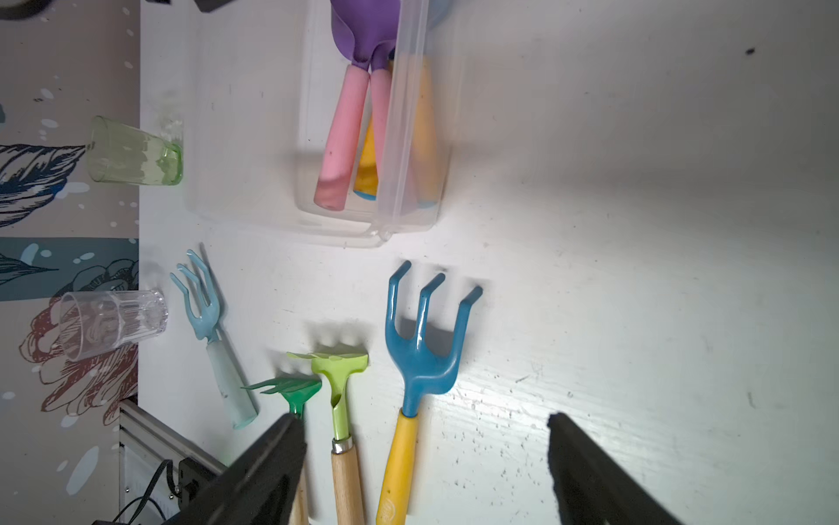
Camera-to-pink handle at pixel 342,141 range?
23.7 centimeters

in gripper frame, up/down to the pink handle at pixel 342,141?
6.2 centimeters up

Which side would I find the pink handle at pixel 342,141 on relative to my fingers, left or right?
left

